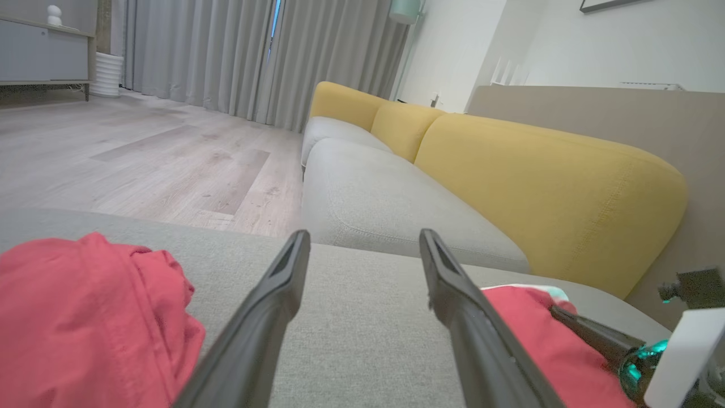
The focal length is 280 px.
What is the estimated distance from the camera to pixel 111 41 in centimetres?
227.5

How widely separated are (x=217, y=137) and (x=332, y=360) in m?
2.365

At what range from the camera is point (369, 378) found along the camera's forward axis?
0.209 m

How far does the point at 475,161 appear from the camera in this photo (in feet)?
3.650

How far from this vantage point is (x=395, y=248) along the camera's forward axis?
59.7 centimetres

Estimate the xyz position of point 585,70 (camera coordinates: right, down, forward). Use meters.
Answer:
(1.113, -0.735, 1.334)

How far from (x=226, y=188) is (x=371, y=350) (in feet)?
4.391

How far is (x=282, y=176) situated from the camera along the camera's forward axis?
1.753m

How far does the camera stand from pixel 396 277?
0.363 m

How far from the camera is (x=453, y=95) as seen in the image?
77.58 inches

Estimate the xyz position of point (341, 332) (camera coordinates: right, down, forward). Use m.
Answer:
(-0.019, 0.101, 0.243)

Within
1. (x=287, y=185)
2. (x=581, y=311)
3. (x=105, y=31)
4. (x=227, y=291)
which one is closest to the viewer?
(x=227, y=291)

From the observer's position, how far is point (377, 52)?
10.713ft

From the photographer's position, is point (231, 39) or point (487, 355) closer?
point (487, 355)

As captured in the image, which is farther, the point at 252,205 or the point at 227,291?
the point at 252,205

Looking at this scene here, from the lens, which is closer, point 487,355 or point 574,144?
point 487,355

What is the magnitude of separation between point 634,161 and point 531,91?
852 millimetres

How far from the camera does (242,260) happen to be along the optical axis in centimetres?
30.6

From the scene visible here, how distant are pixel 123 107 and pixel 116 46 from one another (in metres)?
1.052

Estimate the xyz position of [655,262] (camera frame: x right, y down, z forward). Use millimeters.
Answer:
(816, 126, 737)

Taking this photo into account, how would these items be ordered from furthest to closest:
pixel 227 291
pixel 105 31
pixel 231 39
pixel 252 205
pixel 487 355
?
pixel 231 39
pixel 105 31
pixel 252 205
pixel 227 291
pixel 487 355

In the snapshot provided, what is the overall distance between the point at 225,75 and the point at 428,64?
221.9 centimetres

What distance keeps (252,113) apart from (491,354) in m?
3.700
